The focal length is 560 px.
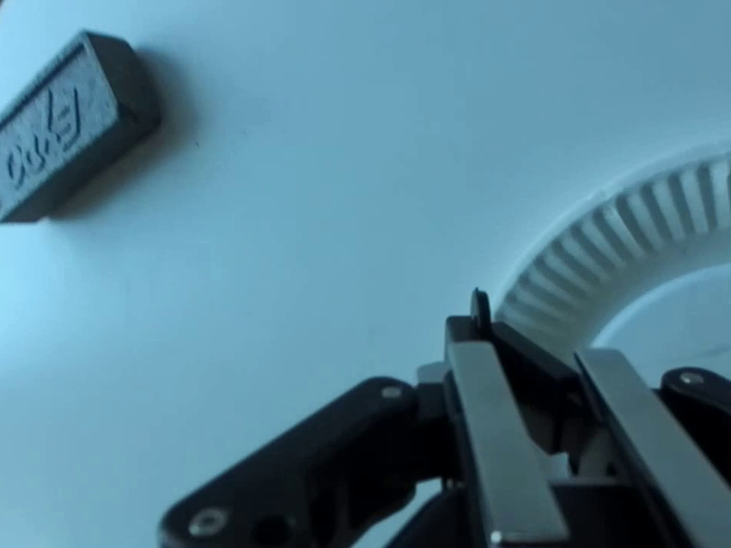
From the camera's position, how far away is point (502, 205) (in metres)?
0.23

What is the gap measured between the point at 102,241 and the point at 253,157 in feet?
0.42

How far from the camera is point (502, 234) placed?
9.32 inches

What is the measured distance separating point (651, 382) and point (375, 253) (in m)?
0.13

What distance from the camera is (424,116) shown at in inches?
9.71

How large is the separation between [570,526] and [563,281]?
153 millimetres

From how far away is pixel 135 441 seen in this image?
1.187 feet

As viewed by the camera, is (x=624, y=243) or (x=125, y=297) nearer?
(x=624, y=243)

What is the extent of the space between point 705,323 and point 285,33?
22.5 centimetres

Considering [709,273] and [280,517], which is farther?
[709,273]

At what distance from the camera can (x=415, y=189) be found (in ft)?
0.83

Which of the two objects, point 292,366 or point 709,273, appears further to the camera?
point 292,366

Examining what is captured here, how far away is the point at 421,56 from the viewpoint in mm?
244

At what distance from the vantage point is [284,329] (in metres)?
0.30

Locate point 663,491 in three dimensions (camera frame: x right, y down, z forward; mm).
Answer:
(44, 32, 80)

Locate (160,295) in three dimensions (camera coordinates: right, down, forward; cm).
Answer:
(-12.1, 1.3, 33.5)

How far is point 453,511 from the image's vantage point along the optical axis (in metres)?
0.09
